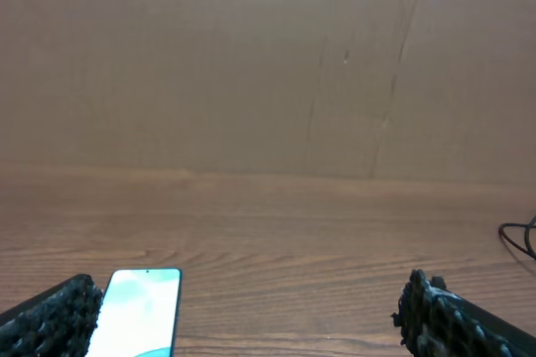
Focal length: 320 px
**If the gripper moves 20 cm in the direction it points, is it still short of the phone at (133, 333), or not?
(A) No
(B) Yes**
A

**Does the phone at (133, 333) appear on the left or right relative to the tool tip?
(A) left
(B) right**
A

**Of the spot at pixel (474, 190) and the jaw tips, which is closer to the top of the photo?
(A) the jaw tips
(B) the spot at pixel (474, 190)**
B

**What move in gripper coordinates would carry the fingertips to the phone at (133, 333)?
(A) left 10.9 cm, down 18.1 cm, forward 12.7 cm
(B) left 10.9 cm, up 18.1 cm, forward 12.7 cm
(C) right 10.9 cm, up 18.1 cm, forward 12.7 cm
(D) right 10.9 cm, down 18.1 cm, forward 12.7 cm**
A

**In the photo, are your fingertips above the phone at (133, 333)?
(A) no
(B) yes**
B

